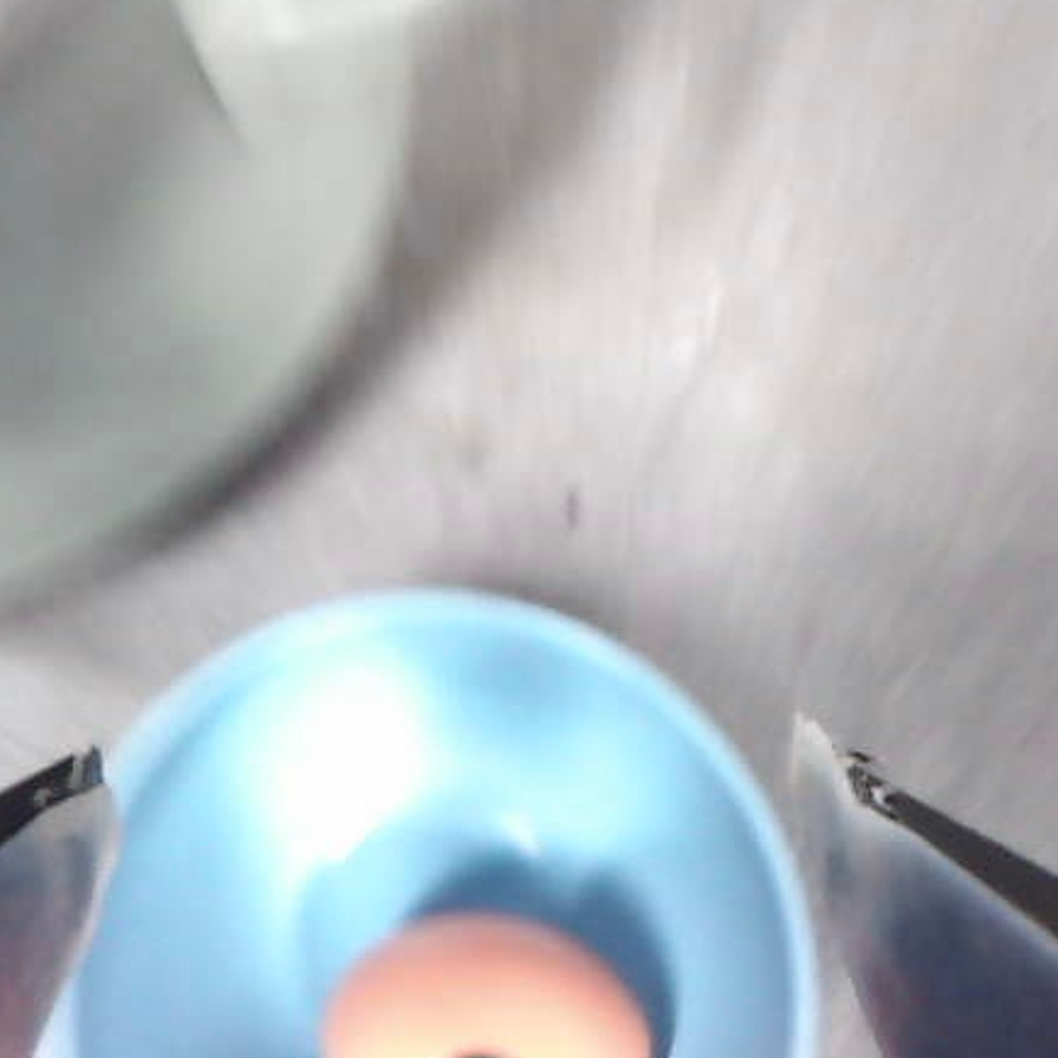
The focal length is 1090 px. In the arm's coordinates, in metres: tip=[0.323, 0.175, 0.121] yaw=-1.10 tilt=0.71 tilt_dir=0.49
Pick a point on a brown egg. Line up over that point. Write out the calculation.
Brown egg: at (499, 988)
Going straight down, the gripper lands at: (465, 842)
Offset right in the image: about 0.007 m
Offset up in the image: about -0.027 m
Image right, in the arm's axes = (cos(yaw), sin(yaw)) = (cos(-1.10), sin(-1.10)) = (0.454, -0.891)
Image up, in the arm's axes = (-sin(yaw), cos(yaw)) = (0.891, 0.454)
Move = offset right * image right + offset up * image up = 0.007 * (0.454, -0.891) + (-0.027) * (0.891, 0.454) = (-0.021, -0.018) m
Target = tip + move = (0.323, 0.175) + (-0.021, -0.018) = (0.302, 0.157) m
Distance to move = sqrt((-0.021)^2 + (-0.018)^2) = 0.028 m
Already lined up (within 0.02 m)? 0.028 >= 0.02, so no
